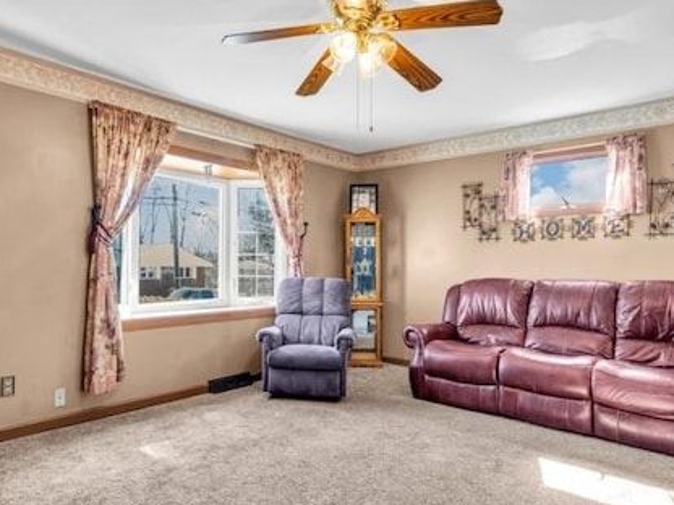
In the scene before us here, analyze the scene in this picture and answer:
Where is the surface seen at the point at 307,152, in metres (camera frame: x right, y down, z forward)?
(-0.37, -1.16, 5.76)

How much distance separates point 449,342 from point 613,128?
247cm

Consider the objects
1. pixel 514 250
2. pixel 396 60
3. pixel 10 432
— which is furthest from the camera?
pixel 514 250

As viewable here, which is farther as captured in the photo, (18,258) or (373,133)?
(373,133)

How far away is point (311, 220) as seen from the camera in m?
5.87

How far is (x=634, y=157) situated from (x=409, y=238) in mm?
2374

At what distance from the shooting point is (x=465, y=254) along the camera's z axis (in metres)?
5.62

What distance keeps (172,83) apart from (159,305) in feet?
6.41

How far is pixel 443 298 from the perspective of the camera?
5.77m

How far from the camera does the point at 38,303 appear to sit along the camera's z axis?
3.38m

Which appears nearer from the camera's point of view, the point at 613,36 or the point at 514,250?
the point at 613,36

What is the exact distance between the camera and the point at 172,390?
427 cm

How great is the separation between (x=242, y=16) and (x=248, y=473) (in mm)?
2649

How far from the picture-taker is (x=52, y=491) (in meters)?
2.48

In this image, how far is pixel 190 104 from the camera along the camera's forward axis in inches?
172

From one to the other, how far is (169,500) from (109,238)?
2.11 m

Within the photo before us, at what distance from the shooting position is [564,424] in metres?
3.76

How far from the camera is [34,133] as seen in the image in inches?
133

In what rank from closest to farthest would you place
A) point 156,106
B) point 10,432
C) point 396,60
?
point 396,60, point 10,432, point 156,106

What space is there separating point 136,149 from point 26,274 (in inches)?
51.3

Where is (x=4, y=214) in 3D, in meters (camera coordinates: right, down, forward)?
(-2.28, -0.26, 3.21)

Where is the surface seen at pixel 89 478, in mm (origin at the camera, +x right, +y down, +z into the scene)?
(-1394, 1273, 2651)
